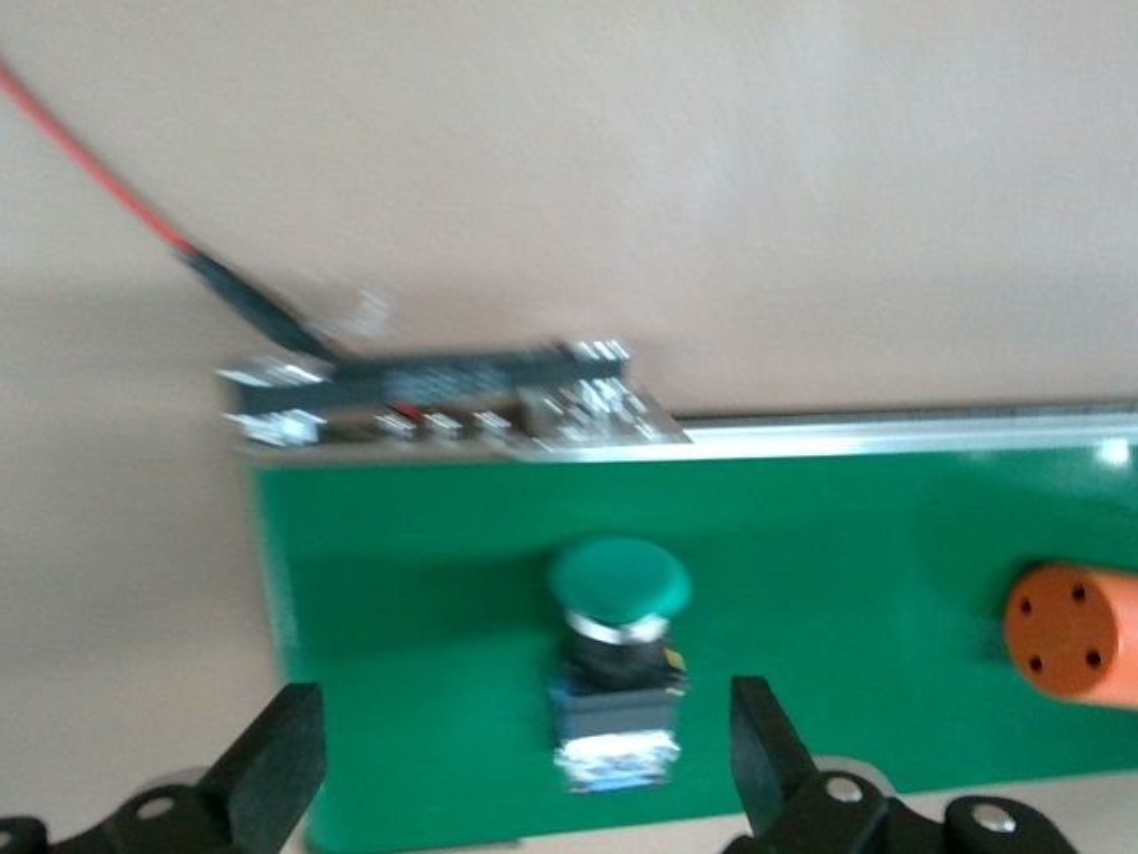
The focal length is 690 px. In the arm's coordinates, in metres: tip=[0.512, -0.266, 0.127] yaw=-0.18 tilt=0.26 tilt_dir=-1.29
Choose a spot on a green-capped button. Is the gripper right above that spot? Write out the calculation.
Green-capped button: pixel (614, 579)
Spot straight below the gripper: (519, 572)
Gap right in the picture ≈ 0.029 m
Gap up in the picture ≈ 0.000 m
Picture right, in the arm's axes = (cos(yaw), sin(yaw)) = (cos(-0.18), sin(-0.18)) = (0.984, -0.179)
Picture up, in the arm's axes = (-sin(yaw), cos(yaw)) = (0.179, 0.984)
Move = gap right × picture right + gap up × picture up = 0.029 × (0.984, -0.179) + 0.000 × (0.179, 0.984) = (0.029, -0.005) m
Target = tip + move = (0.512, -0.266) + (0.029, -0.005) = (0.541, -0.271) m
Length of the move = √(0.029² + (-0.005)²) = 0.029 m
Lined up (within 0.02 m)? 0.029 ≥ 0.02, so no
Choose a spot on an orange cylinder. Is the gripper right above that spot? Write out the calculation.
Orange cylinder: pixel (1069, 614)
Spot straight below the gripper: (519, 572)
Gap right in the picture ≈ 0.181 m
Gap up in the picture ≈ -0.022 m
Picture right, in the arm's axes = (cos(yaw), sin(yaw)) = (cos(-0.18), sin(-0.18)) = (0.984, -0.179)
Picture up, in the arm's axes = (-sin(yaw), cos(yaw)) = (0.179, 0.984)
Move = gap right × picture right + gap up × picture up = 0.181 × (0.984, -0.179) + (-0.022) × (0.179, 0.984) = (0.174, -0.054) m
Target = tip + move = (0.512, -0.266) + (0.174, -0.054) = (0.686, -0.320) m
Length of the move = √(0.174² + (-0.054)²) = 0.182 m
Lined up (within 0.02 m)? 0.182 ≥ 0.02, so no
